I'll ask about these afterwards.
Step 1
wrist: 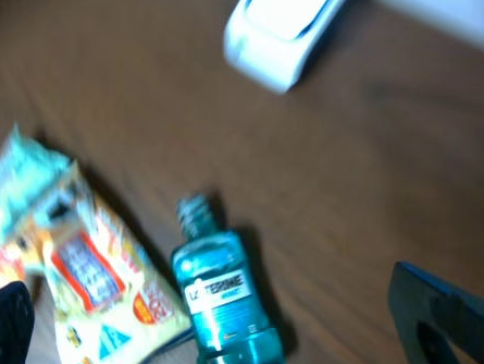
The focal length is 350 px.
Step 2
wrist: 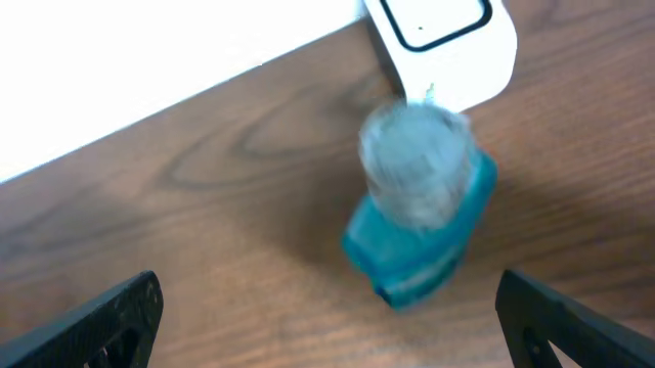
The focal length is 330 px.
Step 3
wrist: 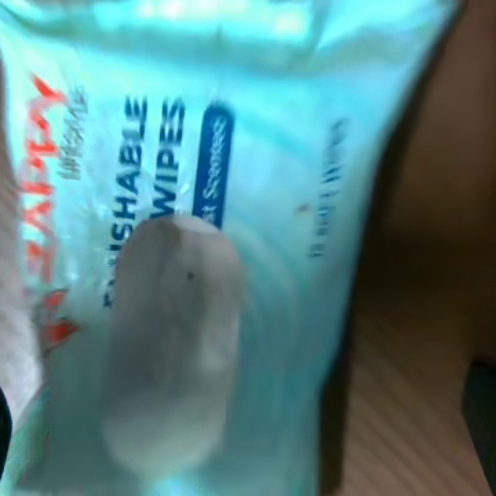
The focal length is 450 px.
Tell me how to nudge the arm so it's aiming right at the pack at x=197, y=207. 0.5 centimetres left; 3.8 centimetres up
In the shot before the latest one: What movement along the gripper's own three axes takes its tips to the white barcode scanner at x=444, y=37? 8.5 centimetres right; 6.8 centimetres up; 18.9 centimetres forward
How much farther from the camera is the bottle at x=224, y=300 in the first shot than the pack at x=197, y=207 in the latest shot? 22.8 centimetres
